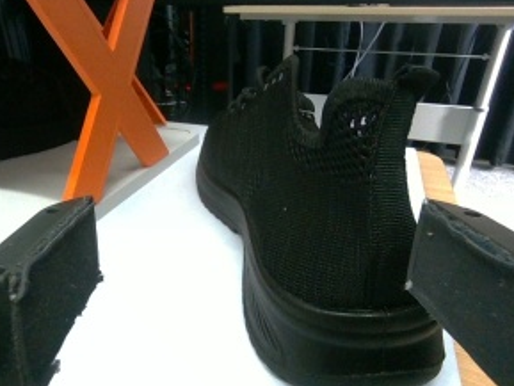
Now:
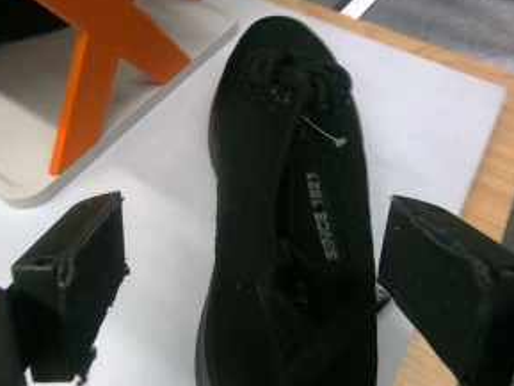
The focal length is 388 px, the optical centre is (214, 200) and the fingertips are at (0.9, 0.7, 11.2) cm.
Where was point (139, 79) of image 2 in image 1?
[129, 164]
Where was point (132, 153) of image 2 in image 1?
[131, 214]
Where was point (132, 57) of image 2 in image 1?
[128, 134]
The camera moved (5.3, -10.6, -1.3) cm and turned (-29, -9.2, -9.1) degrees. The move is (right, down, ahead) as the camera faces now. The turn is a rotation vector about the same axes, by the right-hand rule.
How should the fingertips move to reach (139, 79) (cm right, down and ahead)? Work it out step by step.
In image 1: (129, 164)
Lens distortion: small
Corrected for the turn = (129, 164) rotated by (29, 9.2, 9.1) degrees = (209, -72)
Shift in y = -72 − 79 = -151 px
Pixels from centre = -72 − 200 = -272 px
Depth = (focal length × move down − pixels from centre × move ahead) ÷ shift = (388 × (-10.6) − (-272) × (-1.3)) ÷ (-151) = (-4112.8 − 353.6) ÷ (-151) = -4466.4 ÷ (-151) = 29.6 cm
Right of the camera = (x − centre x) × depth ÷ focal length = (139 − 214) × 29.6 ÷ 388 = -5.7 cm
Down from the camera = (y − centre y) × depth ÷ focal length = (79 − 200) × 29.6 ÷ 388 = -9.2 cm
Offset = (right, down, depth) − fingertips = (-5.7, -9.2, 29.6) − (0.9, 0.7, 11.2) = (-6.6, -9.9, 18.4) cm
Between the fingers? no
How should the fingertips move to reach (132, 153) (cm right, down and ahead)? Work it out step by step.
In image 1: (131, 214)
Lens distortion: small
Corrected for the turn = (131, 214) rotated by (29, 9.2, 9.1) degrees = (205, -5)
Shift in y = -5 − 153 = -158 px
Pixels from centre = -5 − 200 = -205 px
Depth = (focal length × move down − pixels from centre × move ahead) ÷ shift = (388 × (-10.6) − (-205) × (-1.3)) ÷ (-158) = (-4112.8 − 266.5) ÷ (-158) = -4379.3 ÷ (-158) = 27.7 cm
Right of the camera = (x − centre x) × depth ÷ focal length = (132 − 214) × 27.7 ÷ 388 = -5.9 cm
Down from the camera = (y − centre y) × depth ÷ focal length = (153 − 200) × 27.7 ÷ 388 = -3.4 cm
Offset = (right, down, depth) − fingertips = (-5.9, -3.4, 27.7) − (0.9, 0.7, 11.2) = (-6.8, -4.1, 16.5) cm
Between the fingers? no
